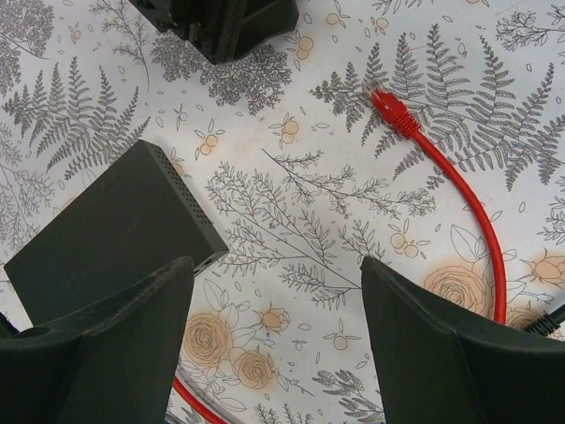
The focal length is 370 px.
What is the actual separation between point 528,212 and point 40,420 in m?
0.25

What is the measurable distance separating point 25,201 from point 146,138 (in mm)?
132

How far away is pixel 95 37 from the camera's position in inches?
12.13

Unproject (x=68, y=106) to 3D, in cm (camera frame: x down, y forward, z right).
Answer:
(-9.0, 31.2, -18.3)

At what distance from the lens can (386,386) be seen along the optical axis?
0.371 feet

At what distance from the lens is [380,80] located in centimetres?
24.4

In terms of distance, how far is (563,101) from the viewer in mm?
215

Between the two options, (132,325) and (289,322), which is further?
(289,322)

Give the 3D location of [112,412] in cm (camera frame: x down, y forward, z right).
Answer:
(4.3, 7.8, -3.7)

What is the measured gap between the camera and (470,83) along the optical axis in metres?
0.23

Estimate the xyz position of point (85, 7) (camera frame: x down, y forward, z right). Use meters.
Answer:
(-0.175, 0.313, -0.169)

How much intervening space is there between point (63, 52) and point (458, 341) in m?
0.37

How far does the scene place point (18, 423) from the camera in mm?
55

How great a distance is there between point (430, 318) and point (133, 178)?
9.09 inches

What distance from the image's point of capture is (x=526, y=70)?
0.22 meters

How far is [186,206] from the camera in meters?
0.25

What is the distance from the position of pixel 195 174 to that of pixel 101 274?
0.10m

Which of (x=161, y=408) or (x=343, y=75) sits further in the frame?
(x=343, y=75)

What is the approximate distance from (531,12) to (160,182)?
0.26 metres

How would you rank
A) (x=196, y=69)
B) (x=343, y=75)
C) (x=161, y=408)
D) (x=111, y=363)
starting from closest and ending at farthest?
(x=111, y=363) → (x=161, y=408) → (x=343, y=75) → (x=196, y=69)

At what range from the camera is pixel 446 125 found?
232 mm

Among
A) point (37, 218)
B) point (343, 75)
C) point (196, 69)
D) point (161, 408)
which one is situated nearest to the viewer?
point (161, 408)

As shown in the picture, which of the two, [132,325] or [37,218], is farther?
[37,218]
